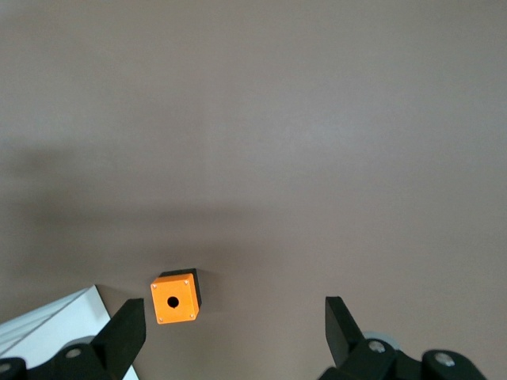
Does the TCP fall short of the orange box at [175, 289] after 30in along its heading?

No.

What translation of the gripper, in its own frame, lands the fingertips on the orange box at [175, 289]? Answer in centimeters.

left by 13.2, down by 16.5 and forward by 38.0

